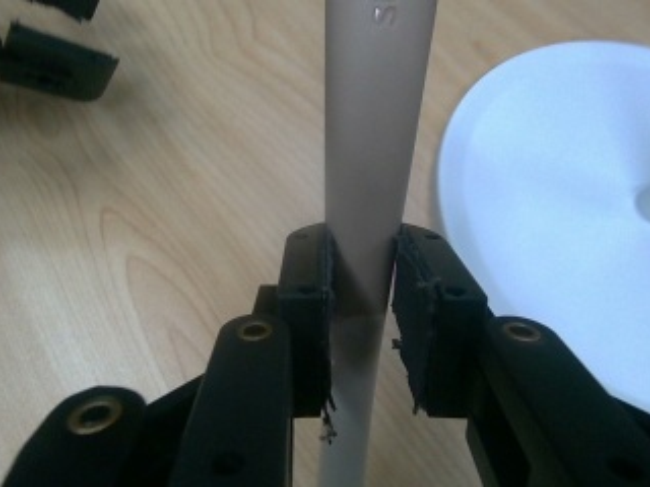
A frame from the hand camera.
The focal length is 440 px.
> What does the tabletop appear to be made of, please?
Wood, or a wood-effect laminate
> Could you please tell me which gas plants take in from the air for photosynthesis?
Plants take in carbon dioxide for photosynthesis.
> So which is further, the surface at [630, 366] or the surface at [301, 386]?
The surface at [630, 366]
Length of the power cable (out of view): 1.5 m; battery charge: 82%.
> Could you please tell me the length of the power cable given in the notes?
1.5 m
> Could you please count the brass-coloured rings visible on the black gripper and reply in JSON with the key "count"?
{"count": 3}
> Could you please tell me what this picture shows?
A black gripper is holding a long, greyish, tapering object above a table, with a round white disc or plate to the right and some black parts at the upper left.
